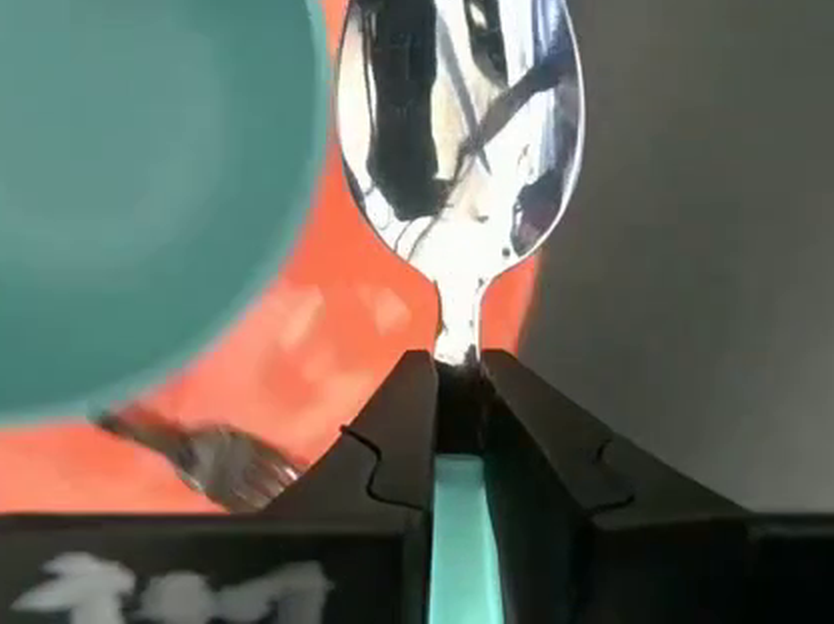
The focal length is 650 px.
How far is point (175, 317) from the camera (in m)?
0.156
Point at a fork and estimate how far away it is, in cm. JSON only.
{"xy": [227, 463], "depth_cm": 21.0}
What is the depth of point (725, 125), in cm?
23.7
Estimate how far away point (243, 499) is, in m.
0.208
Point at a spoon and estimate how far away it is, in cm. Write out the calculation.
Pixel: (459, 67)
Edges: (345, 157), (579, 157)
Span in the image = 579 - 345 = 234 px
Real span: about 3.7 cm
Depth = focal length * real span / span in the image = 650 * 3.7 / 234 = 10.3 cm
